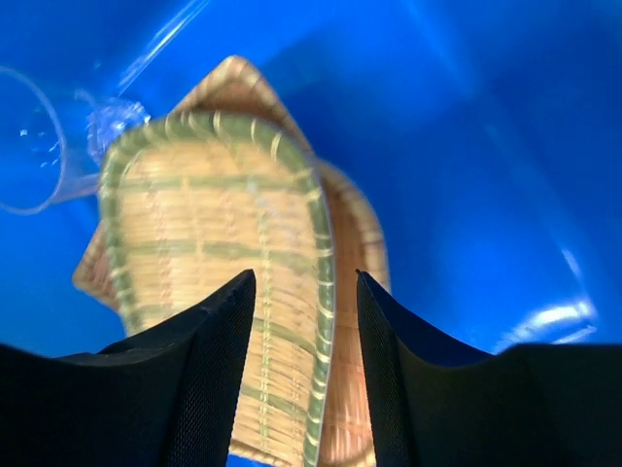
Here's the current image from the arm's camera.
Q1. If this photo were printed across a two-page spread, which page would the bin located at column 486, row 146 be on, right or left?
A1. right

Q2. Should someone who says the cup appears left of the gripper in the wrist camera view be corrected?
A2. no

